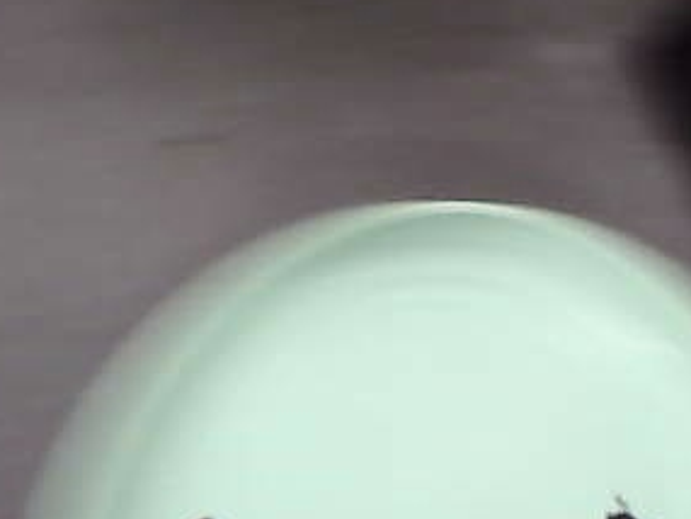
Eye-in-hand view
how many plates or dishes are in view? there's just one.
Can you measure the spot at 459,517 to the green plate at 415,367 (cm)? 4.0cm
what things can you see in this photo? a pale green plate, a greyish surface, dark blurry shape
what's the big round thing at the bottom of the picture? a pale green plate or dish
